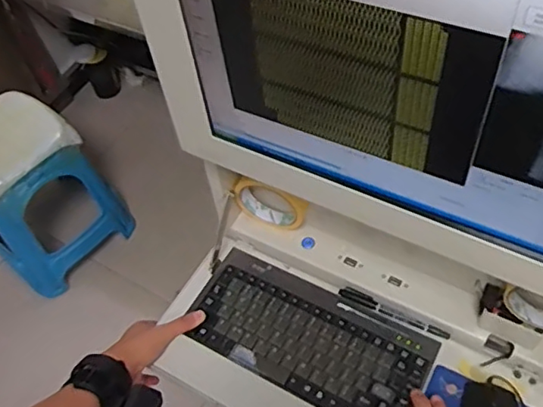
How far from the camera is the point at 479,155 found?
41.4 cm

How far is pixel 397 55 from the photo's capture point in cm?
38.0

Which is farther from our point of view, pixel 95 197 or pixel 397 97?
pixel 95 197

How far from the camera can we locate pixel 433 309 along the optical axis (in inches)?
27.16

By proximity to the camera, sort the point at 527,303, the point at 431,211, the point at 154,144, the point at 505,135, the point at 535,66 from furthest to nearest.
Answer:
1. the point at 154,144
2. the point at 527,303
3. the point at 431,211
4. the point at 505,135
5. the point at 535,66

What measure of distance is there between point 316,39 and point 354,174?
0.135 meters

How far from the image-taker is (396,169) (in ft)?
1.551

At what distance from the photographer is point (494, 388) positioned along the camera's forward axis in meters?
0.632

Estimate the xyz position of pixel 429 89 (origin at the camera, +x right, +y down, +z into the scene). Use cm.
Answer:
(10.9, -7.9, 39.3)

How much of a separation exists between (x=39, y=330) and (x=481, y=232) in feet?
5.429

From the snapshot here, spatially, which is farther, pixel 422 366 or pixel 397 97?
pixel 422 366

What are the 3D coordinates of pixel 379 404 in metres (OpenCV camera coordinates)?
(0.122, 0.227, 0.642)

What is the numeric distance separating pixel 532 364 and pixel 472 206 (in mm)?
300

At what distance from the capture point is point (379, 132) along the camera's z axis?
449 millimetres

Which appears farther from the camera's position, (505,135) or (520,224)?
(520,224)

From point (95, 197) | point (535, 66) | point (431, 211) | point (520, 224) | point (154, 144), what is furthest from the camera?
point (154, 144)

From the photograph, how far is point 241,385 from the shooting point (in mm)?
669

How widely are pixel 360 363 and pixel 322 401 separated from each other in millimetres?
65

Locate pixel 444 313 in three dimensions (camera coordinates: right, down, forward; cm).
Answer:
(20.9, 13.3, 68.6)

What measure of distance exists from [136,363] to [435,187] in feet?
1.308

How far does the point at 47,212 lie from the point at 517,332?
170.2 centimetres

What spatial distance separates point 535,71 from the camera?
0.336m

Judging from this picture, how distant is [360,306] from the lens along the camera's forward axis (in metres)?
0.716
